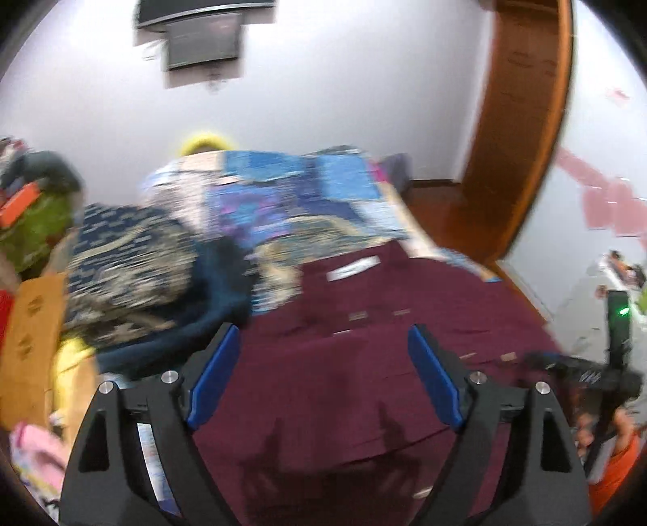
[request] What's the range from the camera to point (286, 380)? Report lengths in millimeters.
[reply] 268mm
[request] If you stretched a string from point (129, 162) straight to point (153, 204), how long would it be? Report lengths in millimeters.
[reply] 987mm
[request] Please report the distance between the lens and point (350, 67). Report lengths in millimeters.
[reply] 1141mm
